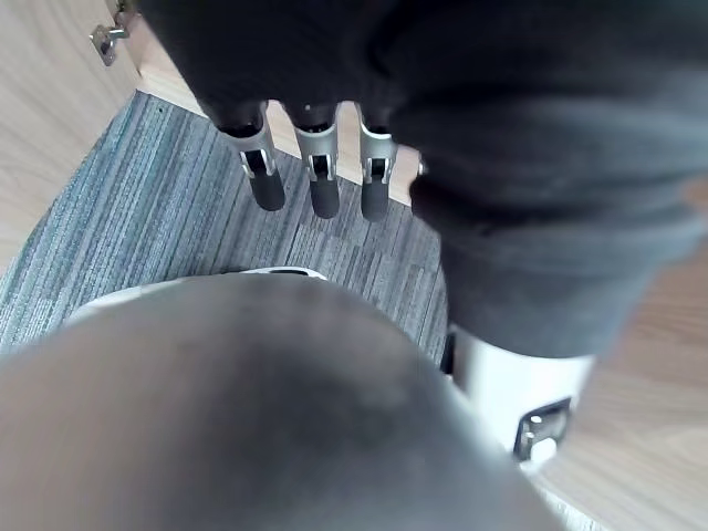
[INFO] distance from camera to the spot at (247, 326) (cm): 9.8
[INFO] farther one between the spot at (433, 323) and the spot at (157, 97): spot at (433, 323)
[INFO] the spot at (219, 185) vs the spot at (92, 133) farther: spot at (219, 185)
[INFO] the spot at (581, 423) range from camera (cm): 60.9
